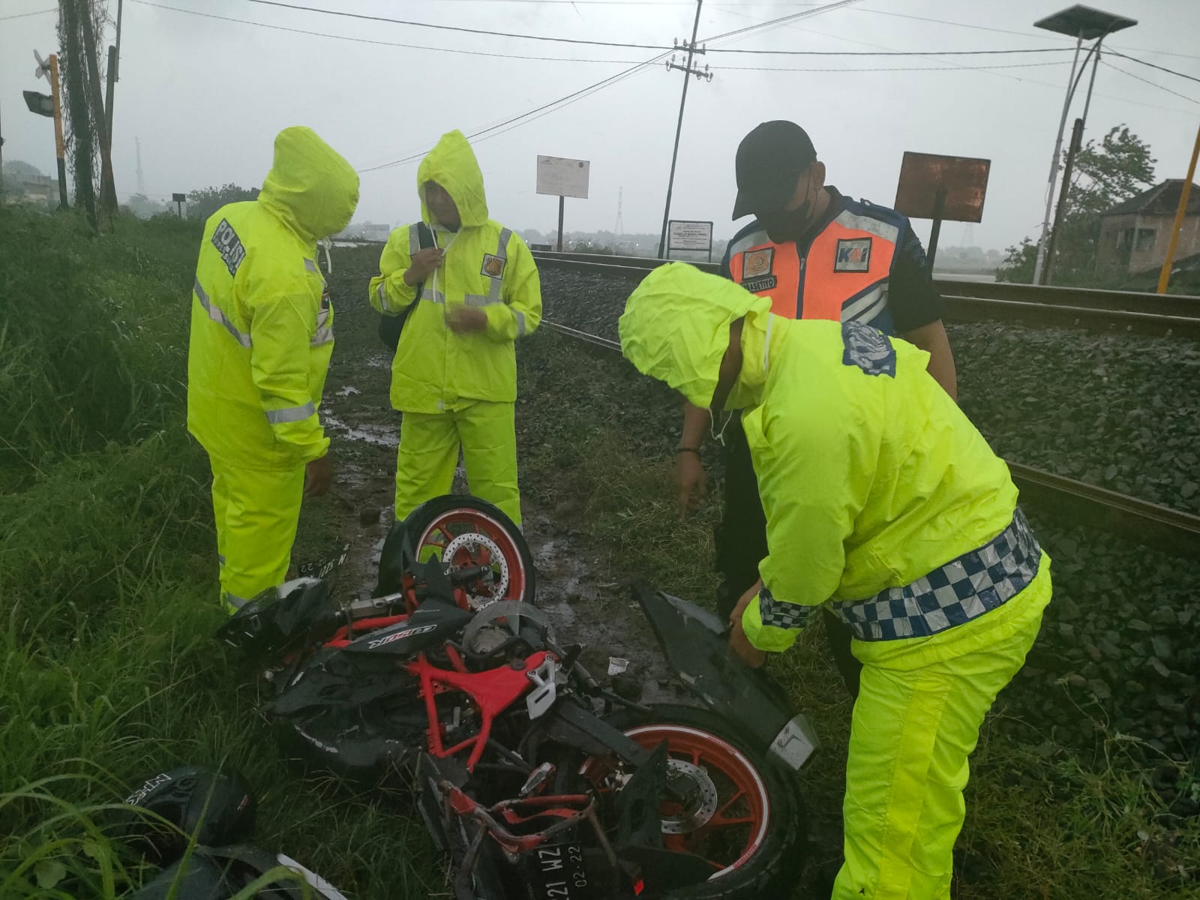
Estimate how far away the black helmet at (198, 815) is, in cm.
198.9
